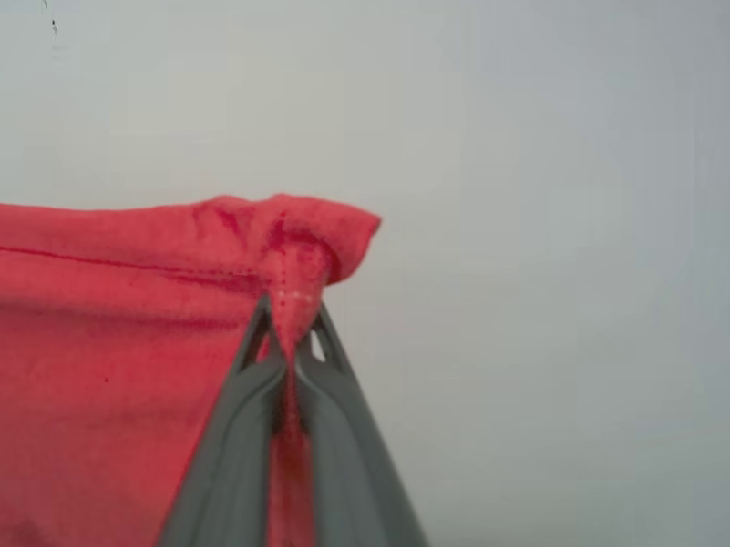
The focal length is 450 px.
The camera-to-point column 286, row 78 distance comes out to 36.8 centimeters.
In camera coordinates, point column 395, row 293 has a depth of 41.6 centimeters.
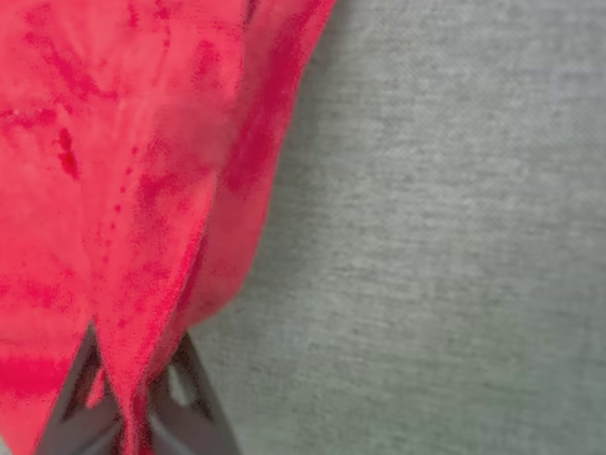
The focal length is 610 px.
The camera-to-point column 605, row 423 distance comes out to 12.5 centimeters.
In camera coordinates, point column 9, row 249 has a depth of 13.5 centimeters.
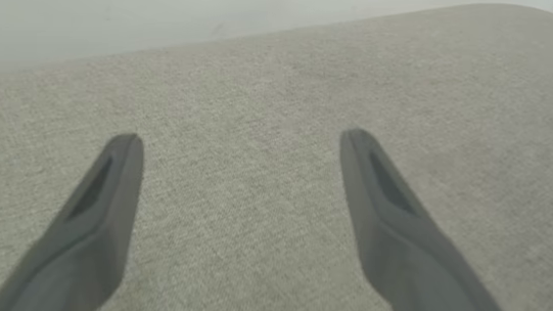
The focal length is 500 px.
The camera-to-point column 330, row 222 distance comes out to 20.1 centimeters.
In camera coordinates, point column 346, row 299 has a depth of 17.4 centimeters.
